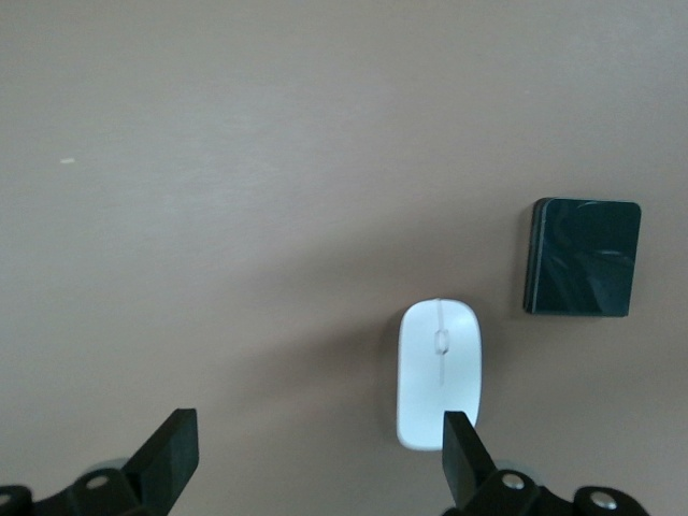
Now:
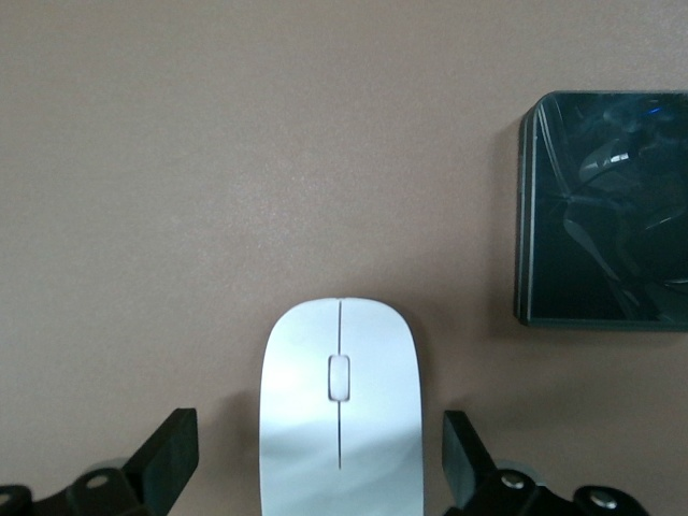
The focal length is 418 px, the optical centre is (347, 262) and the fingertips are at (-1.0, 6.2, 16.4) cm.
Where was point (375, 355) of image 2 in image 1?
[458, 331]
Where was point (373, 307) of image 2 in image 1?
[456, 305]
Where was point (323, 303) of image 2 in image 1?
[431, 302]
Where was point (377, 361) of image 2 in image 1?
[459, 334]
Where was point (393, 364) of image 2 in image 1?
[468, 336]
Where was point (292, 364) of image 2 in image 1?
[418, 336]
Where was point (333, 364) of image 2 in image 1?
[439, 335]
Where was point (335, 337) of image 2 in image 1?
[438, 321]
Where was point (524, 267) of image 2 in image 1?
[531, 284]
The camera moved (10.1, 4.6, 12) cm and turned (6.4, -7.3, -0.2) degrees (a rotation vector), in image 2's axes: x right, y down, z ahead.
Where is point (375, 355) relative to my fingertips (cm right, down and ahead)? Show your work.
In image 1: (458, 331)
Lens distortion: small
Corrected for the turn = (458, 331) rotated by (-6.4, 7.3, 0.2) degrees = (521, 385)
Shift in x = 521 - 375 = 146 px
Pixels from centre = 521 - 347 = 174 px
Depth = (focal length · move right - pixels from centre · move ahead) / shift = (418 · 10.1 - 174 · 12) / 146 = (4221.8 - 2088) / 146 = 2133.8 / 146 = 14.6 cm
Right of the camera = (x - centre x) · depth / focal length = (375 - 347) · 14.6 / 418 = 1.0 cm
Down from the camera = (y - centre y) · depth / focal length = (355 - 262) · 14.6 / 418 = 3.2 cm
From the fingertips = (right, down, depth) - fingertips = (1.0, 3.2, 14.6) - (-1.0, 6.2, 16.4) = (2.0, -3.0, -1.8) cm
Is that point where the fingertips would close? no
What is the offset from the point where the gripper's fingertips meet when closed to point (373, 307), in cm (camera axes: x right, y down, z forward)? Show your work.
In image 1: (456, 305)
Lens distortion: small
Corrected for the turn = (456, 305) rotated by (-6.4, 7.3, 0.2) degrees = (518, 356)
Shift in x = 518 - 373 = 145 px
Pixels from centre = 518 - 347 = 171 px
Depth = (focal length · move right - pixels from centre · move ahead) / shift = (418 · 10.1 - 171 · 12) / 145 = (4221.8 - 2052) / 145 = 2169.8 / 145 = 15.0 cm
Right of the camera = (x - centre x) · depth / focal length = (373 - 347) · 15.0 / 418 = 0.9 cm
Down from the camera = (y - centre y) · depth / focal length = (307 - 262) · 15.0 / 418 = 1.6 cm
From the fingertips = (right, down, depth) - fingertips = (0.9, 1.6, 15.0) - (-1.0, 6.2, 16.4) = (1.9, -4.6, -1.4) cm
Is that point where the fingertips would close? no
